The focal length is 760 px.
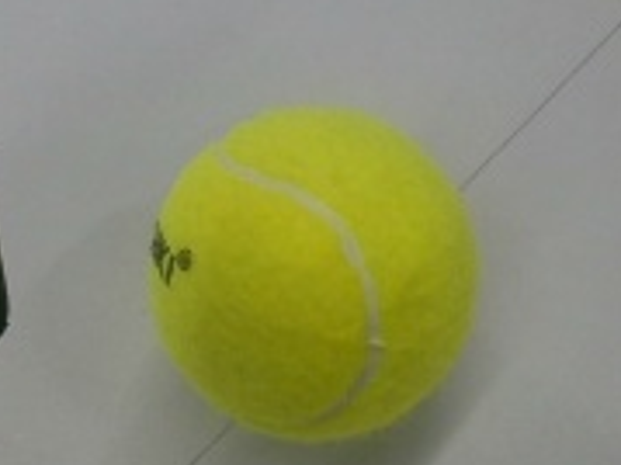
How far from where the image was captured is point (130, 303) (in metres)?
0.186

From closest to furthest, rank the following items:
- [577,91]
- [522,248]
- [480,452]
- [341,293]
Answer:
[341,293]
[480,452]
[522,248]
[577,91]

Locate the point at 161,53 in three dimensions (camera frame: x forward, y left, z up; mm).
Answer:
(220, 43, 52)

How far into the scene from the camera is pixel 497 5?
23.0cm

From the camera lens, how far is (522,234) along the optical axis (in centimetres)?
19.6

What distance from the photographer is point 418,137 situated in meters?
0.209

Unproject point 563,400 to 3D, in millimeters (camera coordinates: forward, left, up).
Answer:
(177, -60, -40)

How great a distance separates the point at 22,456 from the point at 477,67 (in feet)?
0.519

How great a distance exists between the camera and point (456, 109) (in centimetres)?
21.3

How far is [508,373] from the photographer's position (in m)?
0.180

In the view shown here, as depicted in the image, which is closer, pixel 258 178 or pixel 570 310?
pixel 258 178

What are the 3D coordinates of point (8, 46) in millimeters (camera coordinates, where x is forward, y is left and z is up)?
(220, 88, 54)

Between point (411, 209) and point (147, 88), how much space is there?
110 mm

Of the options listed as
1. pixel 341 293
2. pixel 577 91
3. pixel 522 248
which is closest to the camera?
pixel 341 293

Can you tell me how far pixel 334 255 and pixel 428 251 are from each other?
0.060 feet

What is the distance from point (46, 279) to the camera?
189 millimetres

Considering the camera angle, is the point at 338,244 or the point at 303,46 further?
the point at 303,46

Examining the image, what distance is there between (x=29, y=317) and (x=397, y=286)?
0.332 feet

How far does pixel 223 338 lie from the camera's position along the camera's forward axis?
130 millimetres

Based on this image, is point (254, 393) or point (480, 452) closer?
point (254, 393)

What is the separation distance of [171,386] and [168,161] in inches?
2.43

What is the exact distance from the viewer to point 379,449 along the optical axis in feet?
0.564

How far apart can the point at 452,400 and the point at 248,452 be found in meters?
0.049
